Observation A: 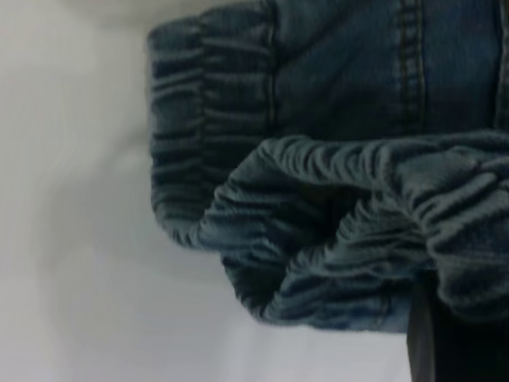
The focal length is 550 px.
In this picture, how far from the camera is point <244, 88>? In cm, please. 18.9cm
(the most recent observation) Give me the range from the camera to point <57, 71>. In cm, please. 19.6cm
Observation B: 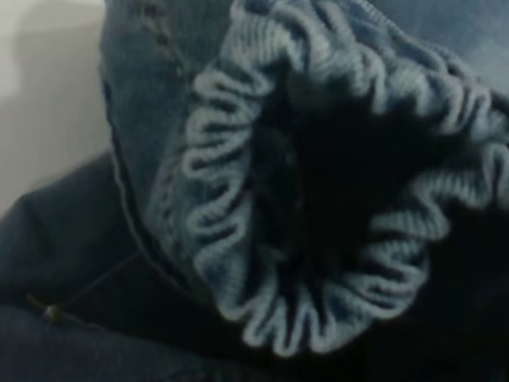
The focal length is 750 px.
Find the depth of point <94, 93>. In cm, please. 28.1cm
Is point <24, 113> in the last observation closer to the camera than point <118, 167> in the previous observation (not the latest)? No
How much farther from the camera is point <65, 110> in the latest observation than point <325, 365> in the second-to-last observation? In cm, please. 4.4cm
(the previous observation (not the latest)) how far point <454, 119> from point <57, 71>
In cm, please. 14.2cm
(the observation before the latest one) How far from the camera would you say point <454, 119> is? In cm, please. 19.8cm
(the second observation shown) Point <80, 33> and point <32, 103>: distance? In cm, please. 3.2cm
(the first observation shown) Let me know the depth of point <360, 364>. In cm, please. 23.5cm
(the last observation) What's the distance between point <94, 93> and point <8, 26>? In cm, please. 3.6cm
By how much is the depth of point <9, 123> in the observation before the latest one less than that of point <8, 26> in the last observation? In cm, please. 7.6cm
